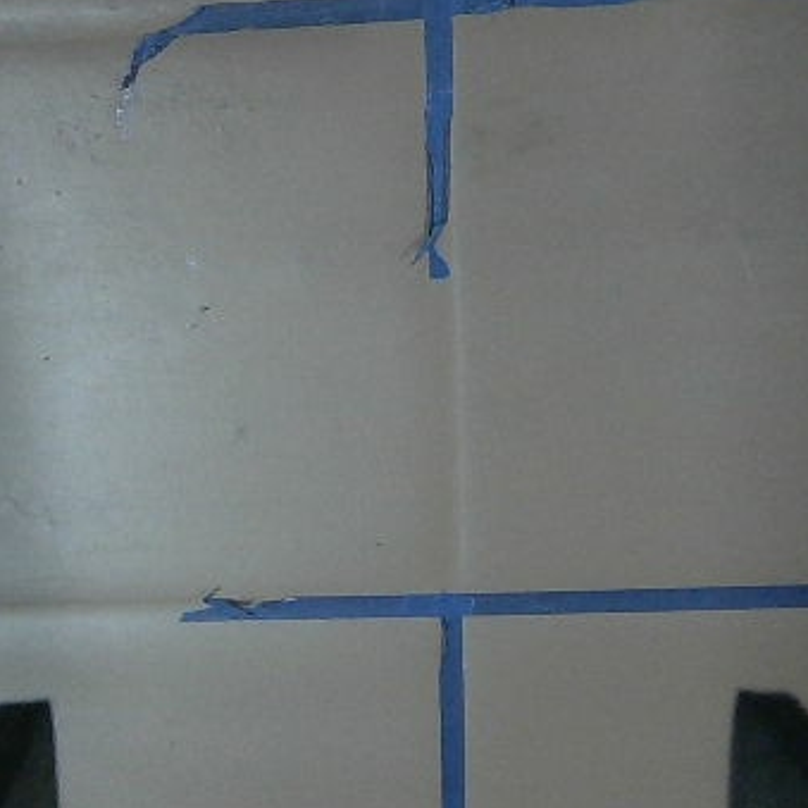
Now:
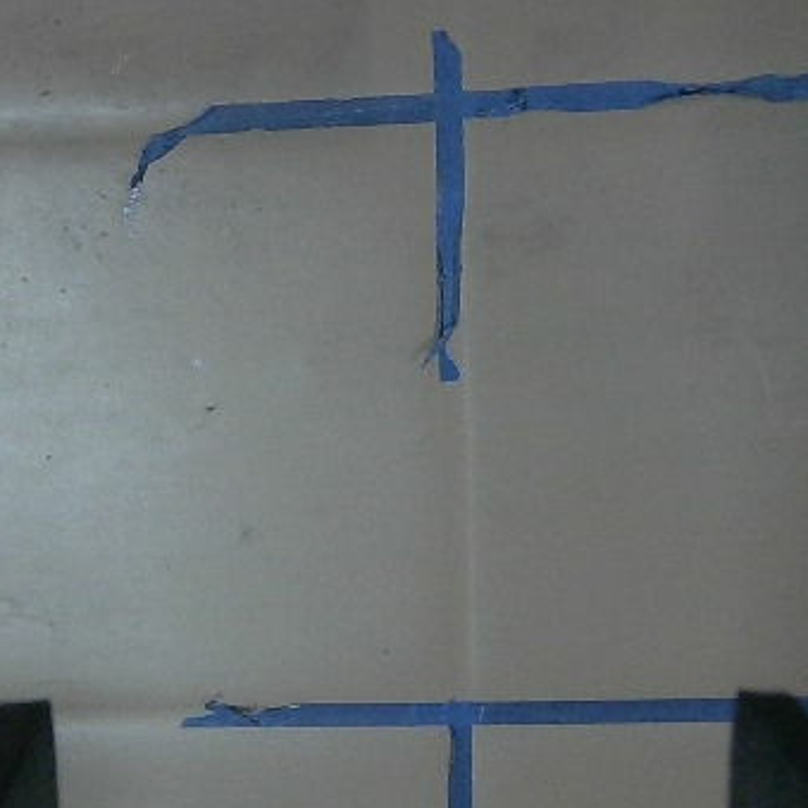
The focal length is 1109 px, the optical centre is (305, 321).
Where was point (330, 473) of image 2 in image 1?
[322, 371]
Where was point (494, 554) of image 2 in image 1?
[484, 449]
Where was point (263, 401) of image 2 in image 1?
[256, 301]
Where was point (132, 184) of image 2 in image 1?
[124, 85]
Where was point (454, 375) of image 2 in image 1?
[443, 272]
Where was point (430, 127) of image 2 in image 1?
[418, 24]
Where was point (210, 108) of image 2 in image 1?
[201, 7]
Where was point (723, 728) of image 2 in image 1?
[707, 617]
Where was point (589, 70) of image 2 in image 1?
out of view
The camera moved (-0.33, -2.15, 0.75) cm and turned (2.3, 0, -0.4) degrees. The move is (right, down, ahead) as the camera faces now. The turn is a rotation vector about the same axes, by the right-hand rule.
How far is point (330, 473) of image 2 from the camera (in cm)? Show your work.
In image 1: (322, 371)
Lens distortion: small
Corrected for the turn = (322, 371) rotated by (-2.3, 0, 0.4) degrees = (322, 416)
Parallax in y = 416 - 473 = -57 px
Pixels from centre = 416 - 321 = 95 px
Depth = (focal length * move down - pixels from centre * move ahead) / parallax = (1109 * (-2.15) - 95 * 0.75) / (-57) = (-2384.35 - 71.25) / (-57) = -2455.6 / (-57) = 43.1 cm
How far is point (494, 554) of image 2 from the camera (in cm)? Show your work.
In image 1: (484, 449)
Lens distortion: small
Corrected for the turn = (484, 449) rotated by (-2.3, 0, 0.4) degrees = (484, 496)
Parallax in y = 496 - 554 = -58 px
Pixels from centre = 496 - 321 = 175 px
Depth = (focal length * move down - pixels from centre * move ahead) / parallax = (1109 * (-2.15) - 175 * 0.75) / (-58) = (-2384.35 - 131.25) / (-58) = -2515.6 / (-58) = 43.4 cm
